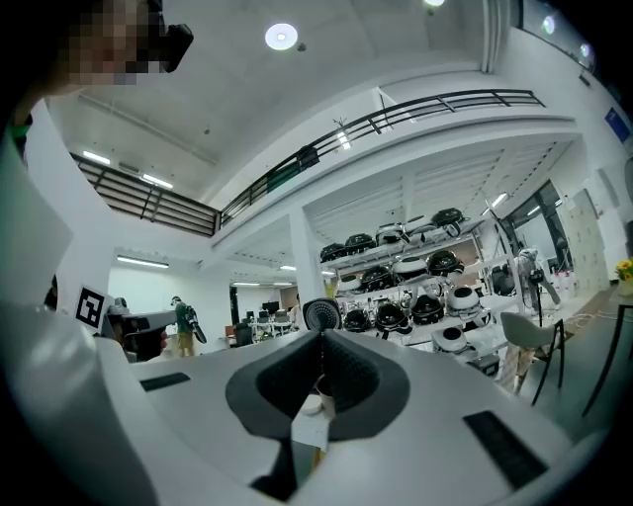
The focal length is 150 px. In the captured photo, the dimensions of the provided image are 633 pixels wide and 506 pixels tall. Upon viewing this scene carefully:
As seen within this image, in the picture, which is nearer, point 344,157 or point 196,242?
point 344,157

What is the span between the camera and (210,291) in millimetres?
3862

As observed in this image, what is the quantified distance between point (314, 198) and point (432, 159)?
151.3 centimetres

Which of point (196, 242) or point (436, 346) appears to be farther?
point (196, 242)

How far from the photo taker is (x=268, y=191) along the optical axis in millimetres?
2684

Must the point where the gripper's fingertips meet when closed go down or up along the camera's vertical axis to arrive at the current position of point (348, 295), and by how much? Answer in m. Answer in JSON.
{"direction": "down", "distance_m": 0.363}

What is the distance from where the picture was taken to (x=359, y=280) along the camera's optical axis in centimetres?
163.5

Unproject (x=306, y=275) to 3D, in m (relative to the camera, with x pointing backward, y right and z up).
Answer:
(-1.673, -0.161, -0.217)

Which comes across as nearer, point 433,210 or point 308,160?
point 308,160

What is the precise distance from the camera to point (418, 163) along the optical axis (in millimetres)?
1372

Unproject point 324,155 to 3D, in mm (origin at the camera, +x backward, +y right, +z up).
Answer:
(-2258, 76, 1706)

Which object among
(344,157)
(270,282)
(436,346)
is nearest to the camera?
(436,346)

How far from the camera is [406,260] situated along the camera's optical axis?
1.34 meters

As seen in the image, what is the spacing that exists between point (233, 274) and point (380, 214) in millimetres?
5427

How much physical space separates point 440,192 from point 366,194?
1.60 meters

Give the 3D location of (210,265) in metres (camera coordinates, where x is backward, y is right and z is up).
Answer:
(-3.410, -2.893, -0.243)

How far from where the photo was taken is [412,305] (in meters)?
1.19

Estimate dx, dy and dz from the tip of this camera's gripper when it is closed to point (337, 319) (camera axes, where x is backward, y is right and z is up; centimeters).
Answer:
(-80.9, 11.8, -35.6)

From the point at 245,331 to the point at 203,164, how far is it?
513.4 centimetres

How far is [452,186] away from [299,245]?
301.5 centimetres

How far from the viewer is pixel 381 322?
142.8cm

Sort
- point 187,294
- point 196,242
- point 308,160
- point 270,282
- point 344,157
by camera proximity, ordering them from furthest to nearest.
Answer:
point 270,282, point 187,294, point 196,242, point 308,160, point 344,157

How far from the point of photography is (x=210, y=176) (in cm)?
379.8

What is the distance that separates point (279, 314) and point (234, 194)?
16.367 feet

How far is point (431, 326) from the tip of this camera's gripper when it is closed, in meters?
1.59

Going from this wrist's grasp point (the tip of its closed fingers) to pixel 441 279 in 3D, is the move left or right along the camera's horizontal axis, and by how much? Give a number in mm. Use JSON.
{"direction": "right", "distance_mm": 1094}

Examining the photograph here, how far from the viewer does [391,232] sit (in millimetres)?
1410
